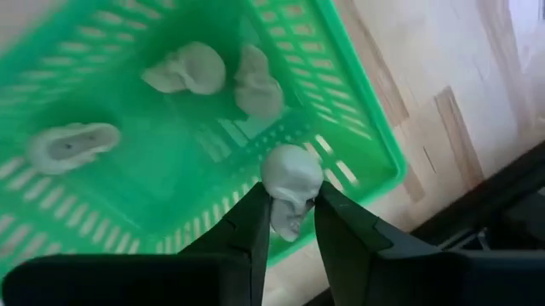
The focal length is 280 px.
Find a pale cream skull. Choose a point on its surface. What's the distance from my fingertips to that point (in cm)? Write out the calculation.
Where the fingertips would meet: at (297, 198), depth ≈ 10.9 cm
Pale cream skull: at (290, 178), depth ≈ 9.8 cm
Ahead = object depth - fingertip depth = 9.8 - 10.9 = -1.1 cm
Right of the fingertips ≈ -0.3 cm
Down from the fingertips ≈ -0.9 cm
Total distance = √(ahead² + right² + down²) = √((-1.1)² + (-0.3)² + (-0.9)²) = 1.5 cm
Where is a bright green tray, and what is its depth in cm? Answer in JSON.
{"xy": [153, 135], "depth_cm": 13.9}
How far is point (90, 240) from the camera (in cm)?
13.6
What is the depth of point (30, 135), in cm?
12.3
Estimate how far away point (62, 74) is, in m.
0.102
